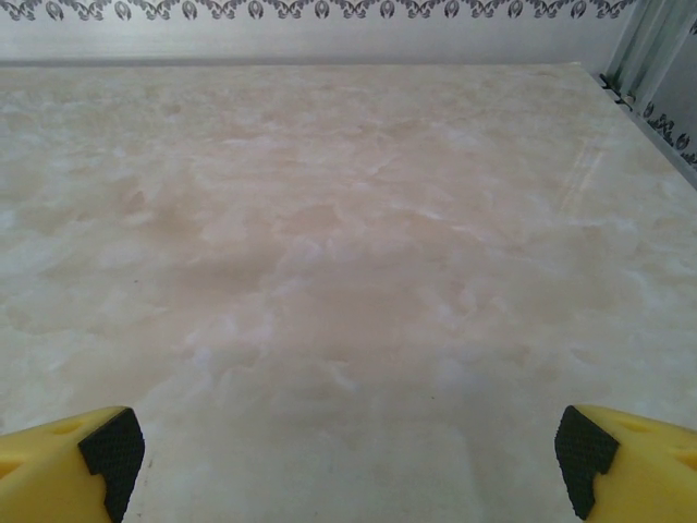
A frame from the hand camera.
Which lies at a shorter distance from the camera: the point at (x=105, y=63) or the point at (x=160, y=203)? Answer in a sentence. The point at (x=160, y=203) is the nearer one.
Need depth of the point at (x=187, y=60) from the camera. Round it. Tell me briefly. Maybe 41 cm.
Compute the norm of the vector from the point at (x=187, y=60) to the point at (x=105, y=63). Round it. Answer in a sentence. That's roughly 8 cm.
